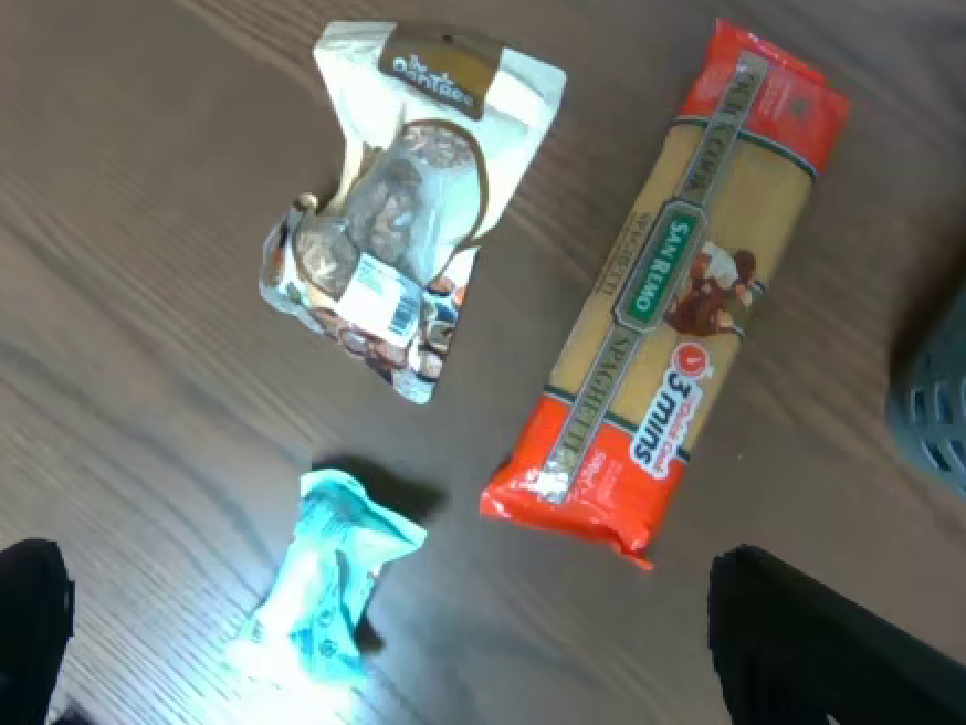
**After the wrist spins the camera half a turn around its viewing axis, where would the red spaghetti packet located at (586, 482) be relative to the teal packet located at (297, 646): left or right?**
Left.

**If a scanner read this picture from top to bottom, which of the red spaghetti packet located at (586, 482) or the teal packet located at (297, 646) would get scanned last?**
The teal packet.

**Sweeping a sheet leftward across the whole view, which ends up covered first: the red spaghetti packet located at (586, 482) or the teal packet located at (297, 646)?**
The red spaghetti packet.

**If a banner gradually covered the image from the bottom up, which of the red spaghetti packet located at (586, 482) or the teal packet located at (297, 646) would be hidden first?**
The teal packet.

